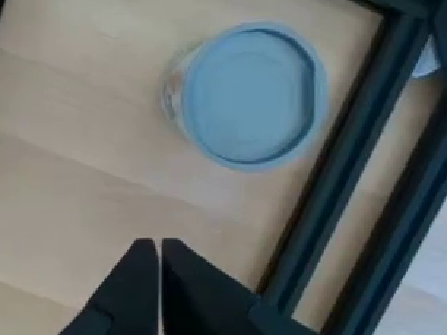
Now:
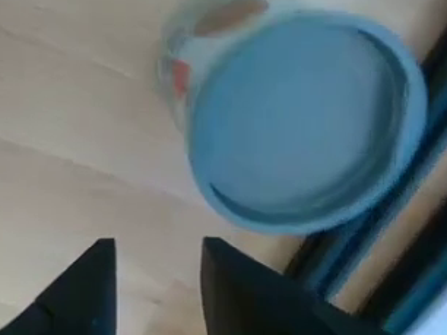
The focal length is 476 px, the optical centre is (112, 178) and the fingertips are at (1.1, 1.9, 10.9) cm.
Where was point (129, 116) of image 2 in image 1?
[141, 132]
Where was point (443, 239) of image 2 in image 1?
[385, 233]
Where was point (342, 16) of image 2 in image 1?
[270, 25]
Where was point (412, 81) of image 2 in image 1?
[318, 69]
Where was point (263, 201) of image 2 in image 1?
[243, 154]
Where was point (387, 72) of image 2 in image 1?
[303, 65]
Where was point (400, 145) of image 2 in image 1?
[317, 112]
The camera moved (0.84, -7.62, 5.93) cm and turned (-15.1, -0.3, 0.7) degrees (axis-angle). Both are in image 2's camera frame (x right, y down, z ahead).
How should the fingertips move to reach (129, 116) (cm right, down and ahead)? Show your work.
In image 1: (141, 132)
Lens distortion: small
With the camera's turn undone = (141, 132) rotated by (15.1, 0.3, -0.7) degrees = (144, -2)
Disparity in y = -2 − 116 = -118 px
Pixels from centre = -2 − 178 = -180 px
Depth = (focal length × move down − pixels from centre × move ahead) ÷ disparity = (476 × (-7.62) − (-180) × 5.93) ÷ (-118) = (-3627.12 − (-1067.4)) ÷ (-118) = -2559.72 ÷ (-118) = 21.7 cm
Right of the camera = (x − centre x) × depth ÷ focal length = (129 − 112) × 21.7 ÷ 476 = 0.8 cm
Down from the camera = (y − centre y) × depth ÷ focal length = (116 − 178) × 21.7 ÷ 476 = -2.8 cm
Offset = (right, down, depth) − fingertips = (0.8, -2.8, 21.7) − (1.1, 1.9, 10.9) = (-0.3, -4.7, 10.8) cm
Would closing now pinch that exact spot? no
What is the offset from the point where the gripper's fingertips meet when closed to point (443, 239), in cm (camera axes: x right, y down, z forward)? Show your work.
In image 1: (385, 233)
Lens distortion: small
With the camera's turn undone = (385, 233) rotated by (15.1, 0.3, -0.7) degrees = (390, 103)
Disparity in y = 103 − 239 = -136 px
Pixels from centre = 103 − 178 = -75 px
Depth = (focal length × move down − pixels from centre × move ahead) ÷ disparity = (476 × (-7.62) − (-75) × 5.93) ÷ (-136) = (-3627.12 − (-444.75)) ÷ (-136) = -3182.37 ÷ (-136) = 23.4 cm
Right of the camera ≈ 16.5 cm
Down from the camera ≈ 3.0 cm
Offset = (right, down, depth) − fingertips = (16.5, 3.0, 23.4) − (1.1, 1.9, 10.9) = (15.4, 1.1, 12.5) cm
Would closing now pinch that exact spot? no
